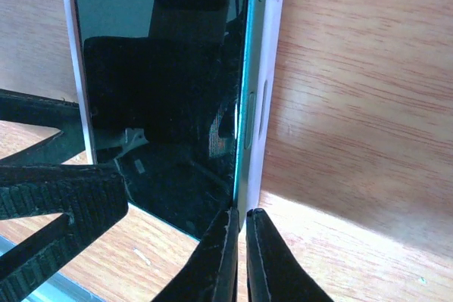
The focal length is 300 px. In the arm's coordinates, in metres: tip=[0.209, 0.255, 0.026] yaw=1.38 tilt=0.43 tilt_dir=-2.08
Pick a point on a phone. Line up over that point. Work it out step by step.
Phone: at (172, 18)
Where the gripper would land: (252, 208)
Gap right in the picture ~ -0.023 m
Gap up in the picture ~ 0.063 m
Picture right, in the arm's axes = (cos(yaw), sin(yaw)) = (cos(1.38), sin(1.38)) = (0.190, 0.982)
Picture up, in the arm's axes = (-sin(yaw), cos(yaw)) = (-0.982, 0.190)
Move = gap right * picture right + gap up * picture up = -0.023 * (0.190, 0.982) + 0.063 * (-0.982, 0.190) = (-0.066, -0.011) m
New position = tip + move = (0.209, 0.255) + (-0.066, -0.011) = (0.143, 0.244) m
Length of the move = sqrt((-0.066)**2 + (-0.011)**2) = 0.067 m
Lined up already (within 0.02 m)? 0.067 >= 0.02, so no
